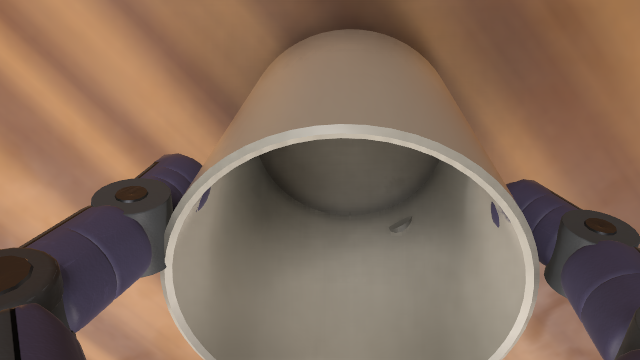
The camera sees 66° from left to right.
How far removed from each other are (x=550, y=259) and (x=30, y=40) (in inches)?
8.03

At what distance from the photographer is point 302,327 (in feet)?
0.531

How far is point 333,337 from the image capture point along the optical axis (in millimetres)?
161

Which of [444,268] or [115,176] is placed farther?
[115,176]

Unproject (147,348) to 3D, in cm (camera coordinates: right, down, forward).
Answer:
(-9.6, 9.4, 27.4)

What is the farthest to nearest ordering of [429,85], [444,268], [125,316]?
1. [125,316]
2. [444,268]
3. [429,85]

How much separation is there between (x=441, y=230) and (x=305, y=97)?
0.286 ft

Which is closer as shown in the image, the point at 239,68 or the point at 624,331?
the point at 624,331

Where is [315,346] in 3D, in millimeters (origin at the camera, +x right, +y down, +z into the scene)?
(-1, 53, 157)

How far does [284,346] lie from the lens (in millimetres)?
153

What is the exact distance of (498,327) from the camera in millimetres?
127

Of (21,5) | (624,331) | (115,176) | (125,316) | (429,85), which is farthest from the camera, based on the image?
(125,316)

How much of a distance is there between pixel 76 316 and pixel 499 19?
168 millimetres

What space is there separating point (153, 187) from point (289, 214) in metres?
0.095

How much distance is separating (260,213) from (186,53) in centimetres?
7.1

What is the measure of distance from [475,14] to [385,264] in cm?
9.9

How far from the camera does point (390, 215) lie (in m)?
0.211

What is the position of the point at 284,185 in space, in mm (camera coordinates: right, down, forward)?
(-15, 2, 214)

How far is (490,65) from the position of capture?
0.628ft

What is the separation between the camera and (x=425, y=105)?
11.8 centimetres

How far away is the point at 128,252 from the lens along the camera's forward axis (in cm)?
10.1

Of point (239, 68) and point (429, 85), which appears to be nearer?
point (429, 85)

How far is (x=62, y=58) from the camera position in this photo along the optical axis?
201mm
